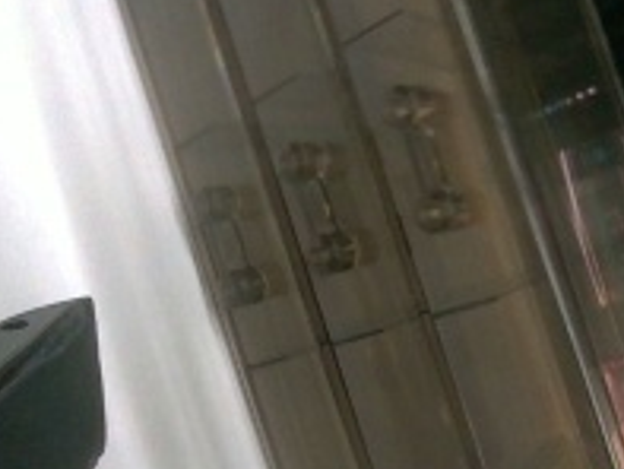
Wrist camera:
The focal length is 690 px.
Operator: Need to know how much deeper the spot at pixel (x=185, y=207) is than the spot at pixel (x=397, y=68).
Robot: ~0.05 metres
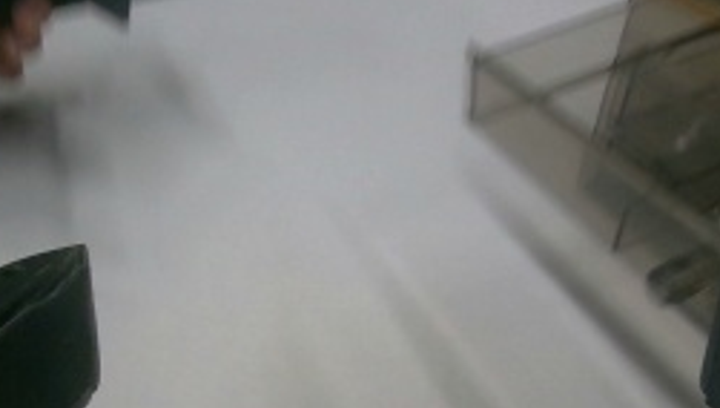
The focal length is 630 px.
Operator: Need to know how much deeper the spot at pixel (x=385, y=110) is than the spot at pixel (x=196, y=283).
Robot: ~0.09 metres
